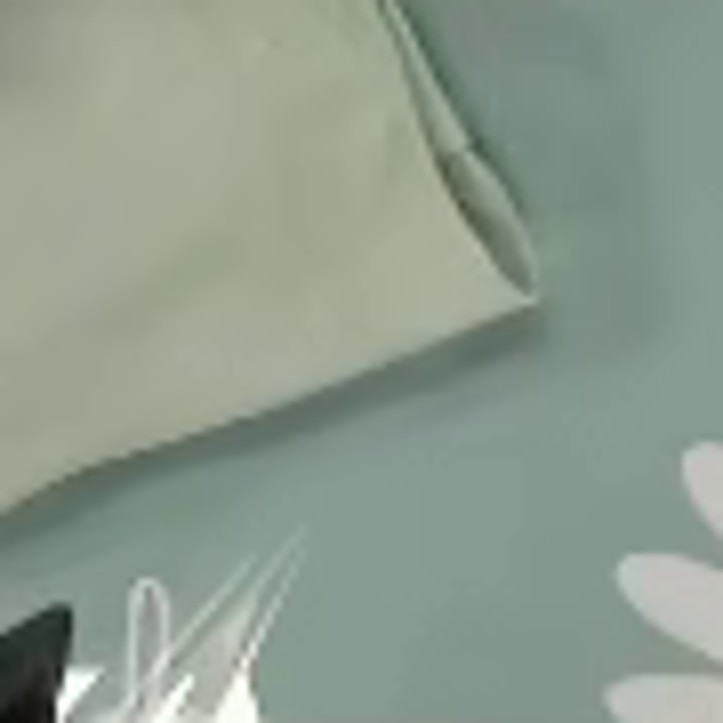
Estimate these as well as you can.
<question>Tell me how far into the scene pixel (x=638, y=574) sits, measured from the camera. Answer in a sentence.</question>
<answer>Pixel (x=638, y=574) sits about 10.1 inches away.</answer>
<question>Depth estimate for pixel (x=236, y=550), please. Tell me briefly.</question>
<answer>Depth: 11.1 inches.</answer>
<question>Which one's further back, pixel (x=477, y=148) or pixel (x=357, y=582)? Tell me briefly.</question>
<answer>Pixel (x=357, y=582), by depth.</answer>
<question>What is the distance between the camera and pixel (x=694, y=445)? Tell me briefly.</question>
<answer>Close to 9.7 inches.</answer>
